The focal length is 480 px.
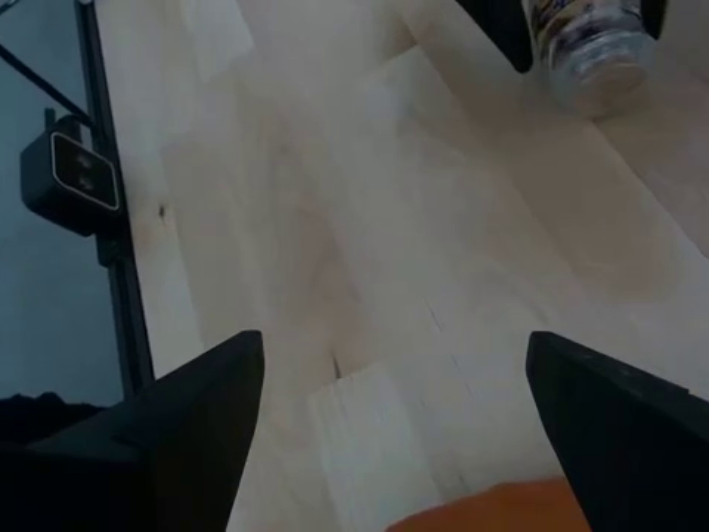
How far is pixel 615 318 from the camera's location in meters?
0.186

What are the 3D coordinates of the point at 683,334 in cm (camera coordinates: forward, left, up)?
(17.6, -12.1, -2.5)

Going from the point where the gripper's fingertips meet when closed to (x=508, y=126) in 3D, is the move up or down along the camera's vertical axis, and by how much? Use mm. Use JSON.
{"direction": "up", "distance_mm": 87}

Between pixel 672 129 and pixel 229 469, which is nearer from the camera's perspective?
pixel 229 469

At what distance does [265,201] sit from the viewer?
0.268 meters

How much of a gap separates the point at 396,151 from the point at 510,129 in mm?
57

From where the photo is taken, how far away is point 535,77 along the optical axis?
23.6cm

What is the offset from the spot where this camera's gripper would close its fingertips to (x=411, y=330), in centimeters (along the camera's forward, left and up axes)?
(10.3, -1.6, -0.9)

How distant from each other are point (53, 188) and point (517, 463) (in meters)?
0.268

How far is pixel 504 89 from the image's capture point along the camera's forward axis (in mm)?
239

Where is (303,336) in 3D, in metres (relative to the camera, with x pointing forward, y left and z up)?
(0.230, 0.025, -0.034)

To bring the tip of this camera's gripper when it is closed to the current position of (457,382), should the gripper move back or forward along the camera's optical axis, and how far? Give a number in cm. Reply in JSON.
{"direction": "forward", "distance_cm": 8.9}

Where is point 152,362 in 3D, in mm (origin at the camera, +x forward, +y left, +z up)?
(258, 110, -53)

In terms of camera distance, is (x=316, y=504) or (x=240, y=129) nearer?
(x=316, y=504)

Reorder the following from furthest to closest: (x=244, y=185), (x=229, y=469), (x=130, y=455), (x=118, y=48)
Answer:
1. (x=118, y=48)
2. (x=244, y=185)
3. (x=229, y=469)
4. (x=130, y=455)

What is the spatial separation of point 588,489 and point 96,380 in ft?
4.264

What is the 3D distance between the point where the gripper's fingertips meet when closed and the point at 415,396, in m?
0.101

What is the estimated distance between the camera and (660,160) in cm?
20.1

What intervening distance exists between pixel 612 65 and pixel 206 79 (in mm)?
248

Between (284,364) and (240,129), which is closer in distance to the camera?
(284,364)

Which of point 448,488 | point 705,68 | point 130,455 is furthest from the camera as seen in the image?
point 705,68

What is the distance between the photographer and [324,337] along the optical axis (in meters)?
0.226

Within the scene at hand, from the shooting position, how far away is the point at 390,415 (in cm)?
20.2

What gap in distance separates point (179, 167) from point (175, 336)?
11.2cm

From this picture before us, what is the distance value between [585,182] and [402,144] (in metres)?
0.090

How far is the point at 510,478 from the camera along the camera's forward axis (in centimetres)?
17.9

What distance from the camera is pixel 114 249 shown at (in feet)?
0.965
